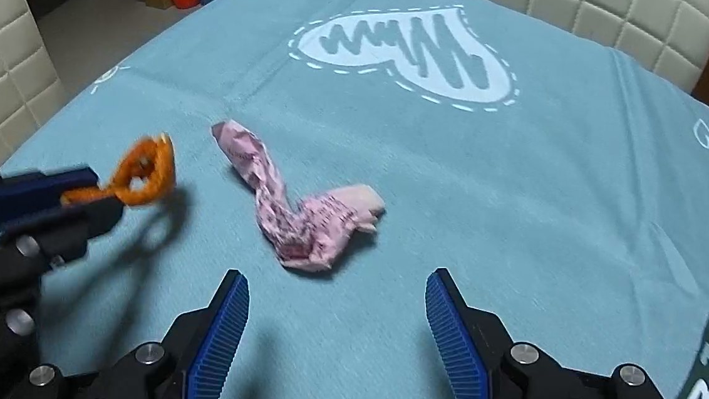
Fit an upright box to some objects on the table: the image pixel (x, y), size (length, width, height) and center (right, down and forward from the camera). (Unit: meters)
1. pink crumpled paper: [311, 238]; [0.082, 0.044, 0.028]; [-0.032, 0.002, 0.164] m

